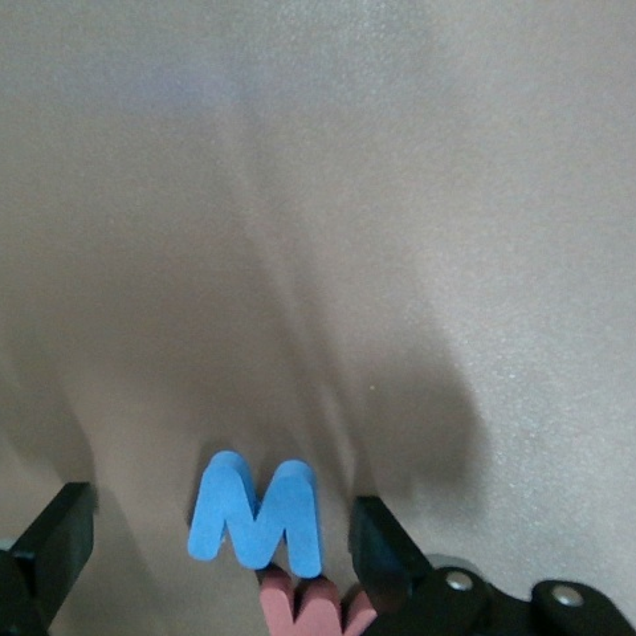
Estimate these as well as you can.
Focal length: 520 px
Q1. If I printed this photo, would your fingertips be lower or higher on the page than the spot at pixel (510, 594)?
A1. Higher.

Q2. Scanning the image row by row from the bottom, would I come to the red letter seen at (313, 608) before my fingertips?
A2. Yes.

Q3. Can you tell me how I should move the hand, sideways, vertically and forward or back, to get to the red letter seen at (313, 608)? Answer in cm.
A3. Right by 2.6cm, down by 1.7cm, back by 2.1cm.

